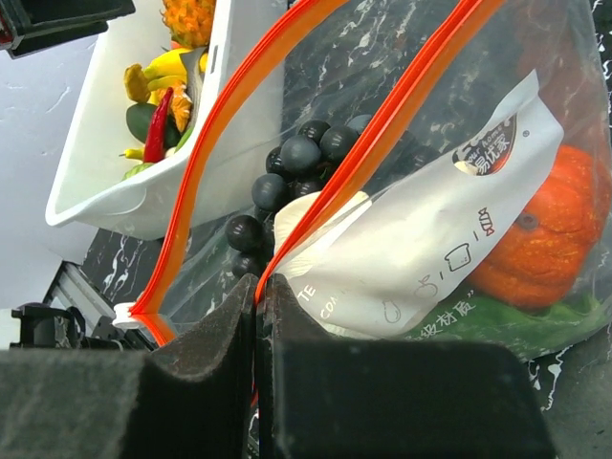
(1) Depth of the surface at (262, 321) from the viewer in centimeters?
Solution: 10.8cm
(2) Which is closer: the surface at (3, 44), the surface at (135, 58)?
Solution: the surface at (3, 44)
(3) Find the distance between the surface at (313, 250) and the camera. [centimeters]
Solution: 14.2cm
